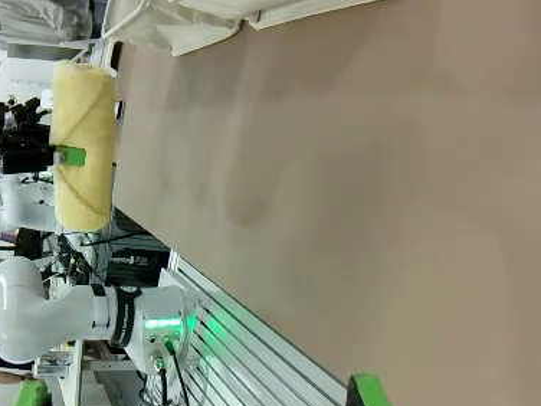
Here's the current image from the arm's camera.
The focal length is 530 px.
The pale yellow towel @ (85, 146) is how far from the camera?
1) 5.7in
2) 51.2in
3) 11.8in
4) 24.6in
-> 4
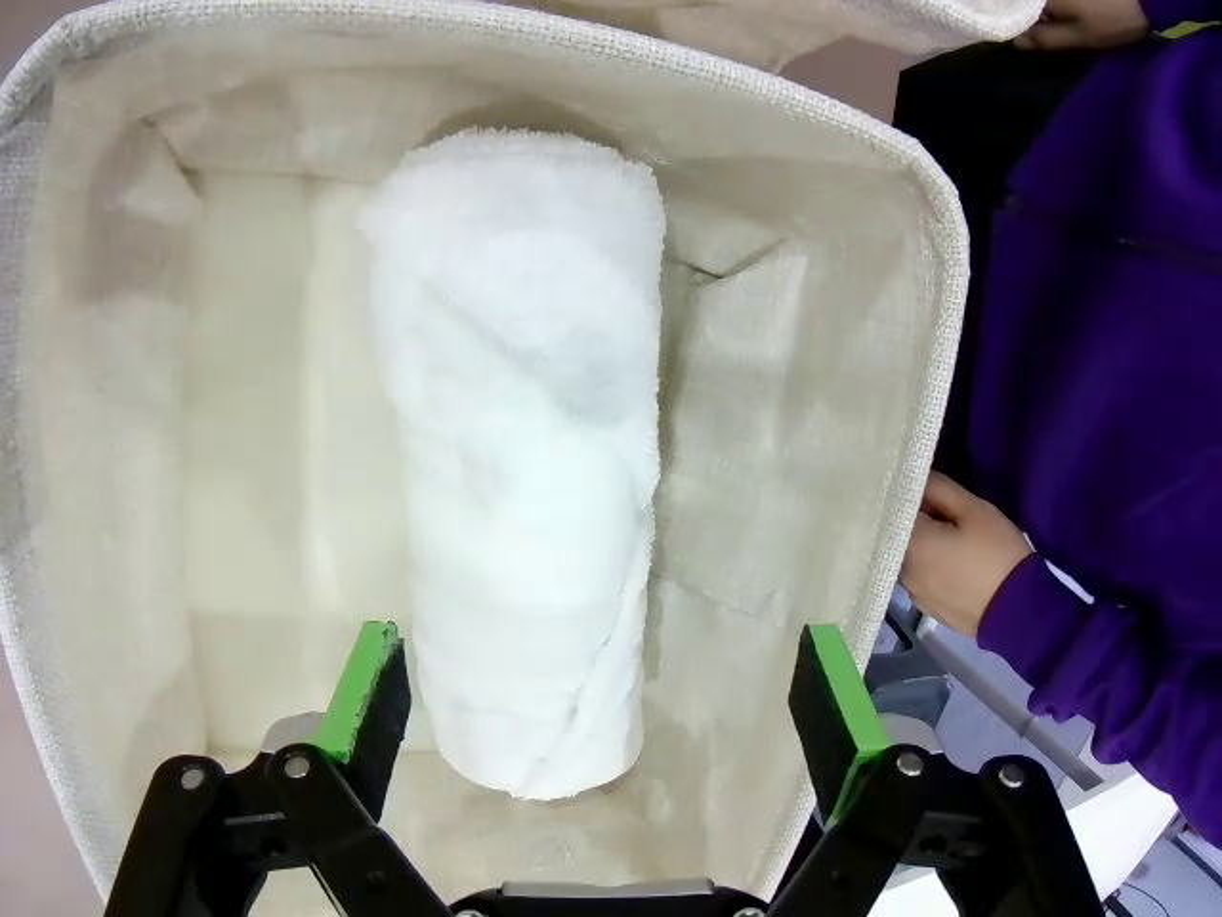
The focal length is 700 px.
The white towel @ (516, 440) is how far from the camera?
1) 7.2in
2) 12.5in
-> 1
